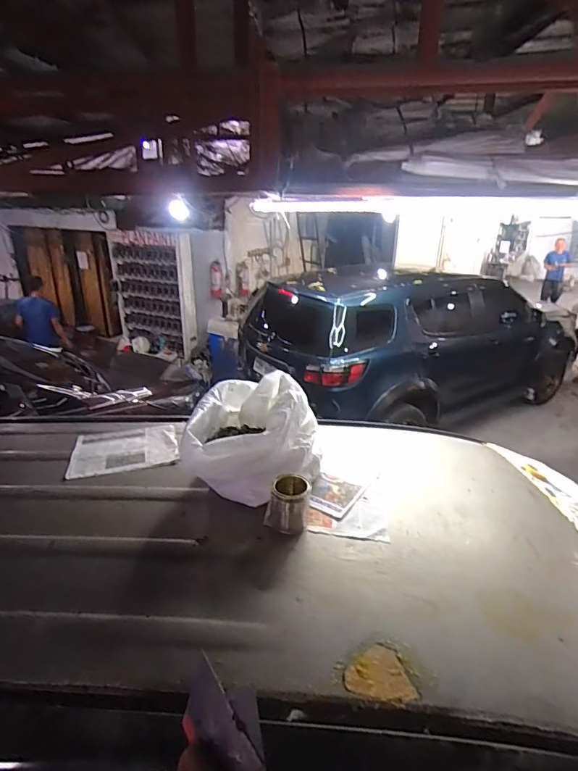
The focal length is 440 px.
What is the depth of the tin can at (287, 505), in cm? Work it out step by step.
Edges: (295, 475), (282, 534)
True size: about 15.5 cm
Apparent size = sqrt((295 - 282)^2 + (534 - 475)^2) = 60 px
Distance = focal length * true size / apparent size = 440 * 15.5 / 60 = 113.7 cm
